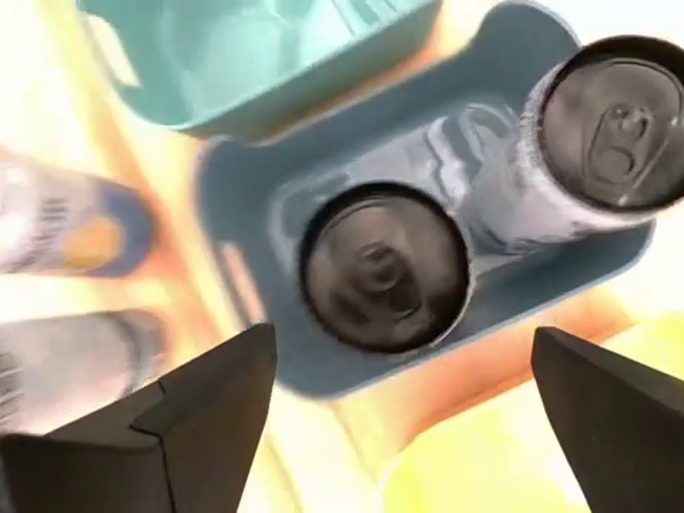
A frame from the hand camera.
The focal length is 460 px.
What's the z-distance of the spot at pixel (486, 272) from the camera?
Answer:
11.1 in.
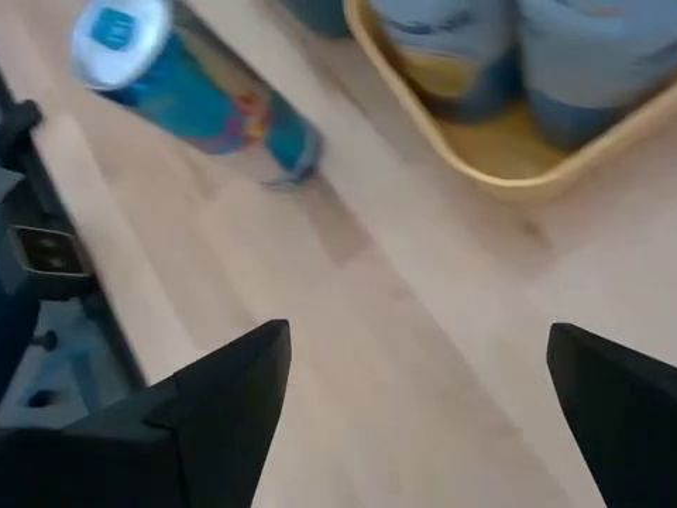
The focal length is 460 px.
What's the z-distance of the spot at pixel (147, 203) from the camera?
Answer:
14.0 in.
